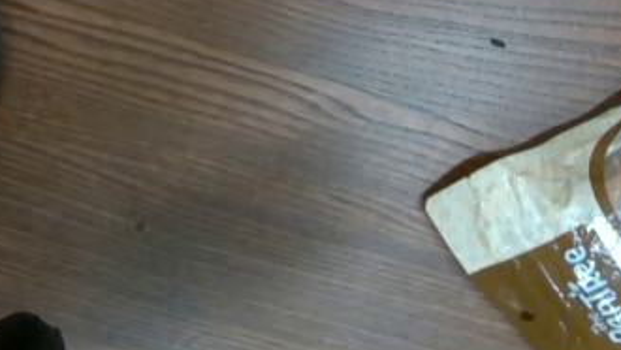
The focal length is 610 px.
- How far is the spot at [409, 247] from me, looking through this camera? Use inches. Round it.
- Its depth is about 13 inches.
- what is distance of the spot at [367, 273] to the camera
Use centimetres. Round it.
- 33 centimetres, roughly.
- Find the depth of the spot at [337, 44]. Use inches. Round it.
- About 12 inches.
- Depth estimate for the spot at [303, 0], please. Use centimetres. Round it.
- Its depth is about 30 centimetres.
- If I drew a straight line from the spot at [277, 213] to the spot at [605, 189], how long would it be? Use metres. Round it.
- About 0.16 metres apart.
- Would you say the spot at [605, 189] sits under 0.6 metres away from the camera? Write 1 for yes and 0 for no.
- 1
